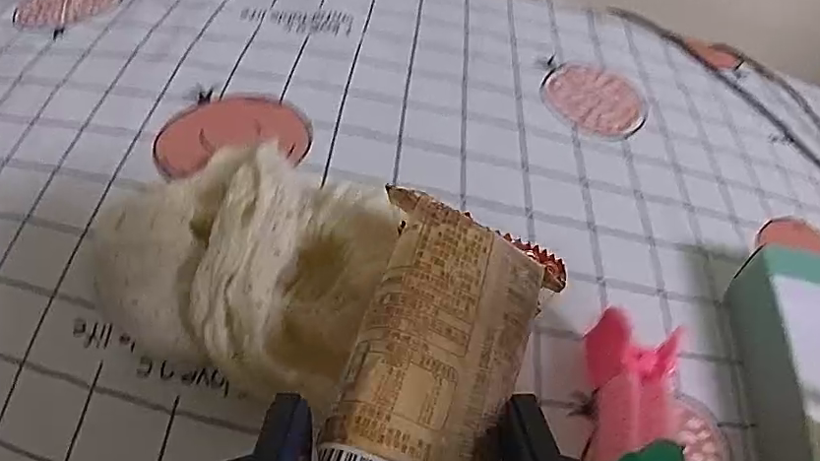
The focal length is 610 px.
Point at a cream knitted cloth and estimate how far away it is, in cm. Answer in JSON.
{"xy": [246, 266], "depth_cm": 16.8}
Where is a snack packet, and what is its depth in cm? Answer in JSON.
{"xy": [405, 448], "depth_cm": 10.9}
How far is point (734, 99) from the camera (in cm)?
35.8
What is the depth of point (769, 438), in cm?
19.0
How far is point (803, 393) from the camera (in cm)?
17.6
